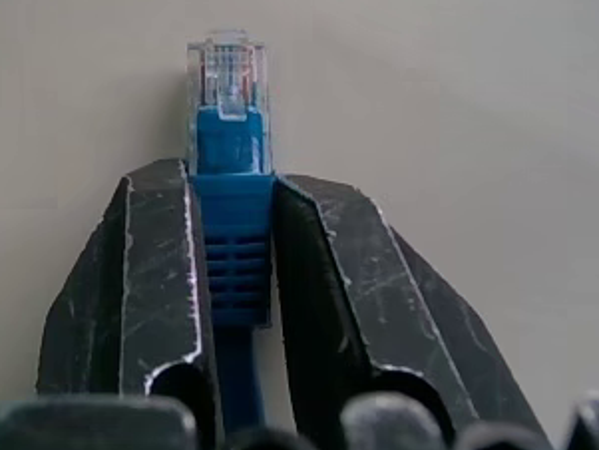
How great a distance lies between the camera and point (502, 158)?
0.115 meters

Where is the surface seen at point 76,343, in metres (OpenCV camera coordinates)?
(-0.020, 0.011, 0.069)

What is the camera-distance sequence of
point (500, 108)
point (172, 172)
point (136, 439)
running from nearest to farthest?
point (136, 439) < point (172, 172) < point (500, 108)

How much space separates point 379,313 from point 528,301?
4.0 cm

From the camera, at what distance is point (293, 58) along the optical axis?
11.3 centimetres

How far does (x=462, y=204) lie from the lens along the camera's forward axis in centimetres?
10.8

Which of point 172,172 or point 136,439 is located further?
point 172,172

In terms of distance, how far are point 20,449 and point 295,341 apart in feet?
0.119

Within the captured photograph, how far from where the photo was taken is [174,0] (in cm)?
11.3

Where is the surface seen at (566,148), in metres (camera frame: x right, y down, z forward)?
(0.038, -0.011, 0.121)

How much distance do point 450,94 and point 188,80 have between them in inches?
1.51

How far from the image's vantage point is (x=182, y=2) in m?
0.113

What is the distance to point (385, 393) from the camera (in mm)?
67

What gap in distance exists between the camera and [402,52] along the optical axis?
118 mm

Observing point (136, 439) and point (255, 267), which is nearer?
point (136, 439)

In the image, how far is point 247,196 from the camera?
10.5cm
